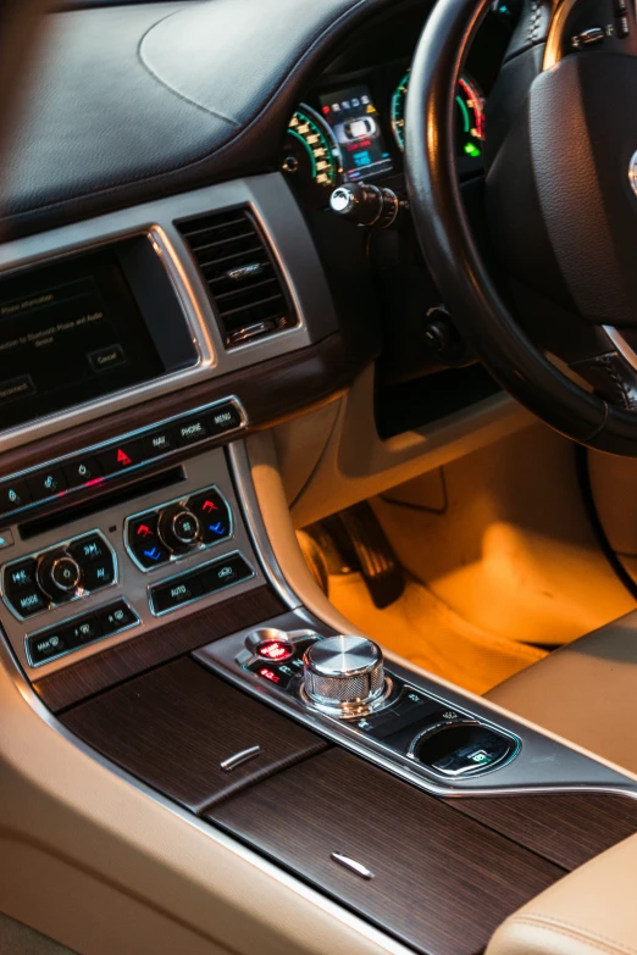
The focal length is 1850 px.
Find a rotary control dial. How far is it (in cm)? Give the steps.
Location: (344, 676)
Opposite edges: (304, 658), (385, 693)
Span in pixels = √((385 - 304)² + (693 - 658)²) = 88 px
Real span ≈ 6.1 cm
Distance from the camera = focal length · real span / span in pixels = 1850 · 6.1 / 88 = 128.2 cm
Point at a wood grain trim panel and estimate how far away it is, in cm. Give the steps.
Location: (190, 733)
Opposite edges: (66, 714), (322, 750)
Span in pixels = √((322 - 66)² + (750 - 714)²) = 259 px
Real span ≈ 17.9 cm
Distance from the camera = focal length · real span / span in pixels = 1850 · 17.9 / 259 = 127.9 cm
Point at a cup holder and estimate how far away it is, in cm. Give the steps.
Location: (463, 749)
Opposite edges: (409, 750), (519, 748)
Span in pixels = √((519 - 409)² + (750 - 748)²) = 110 px
Real span ≈ 7.4 cm
Distance from the camera = focal length · real span / span in pixels = 1850 · 7.4 / 110 = 124.5 cm
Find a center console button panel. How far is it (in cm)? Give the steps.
Location: (364, 700)
Opposite edges: (222, 639), (508, 764)
Span in pixels = √((508 - 222)² + (764 - 639)²) = 312 px
Real span ≈ 21.7 cm
Distance from the camera = focal length · real span / span in pixels = 1850 · 21.7 / 312 = 128.7 cm
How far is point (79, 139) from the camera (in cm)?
140.1
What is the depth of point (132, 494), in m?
1.378
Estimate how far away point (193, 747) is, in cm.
126.3
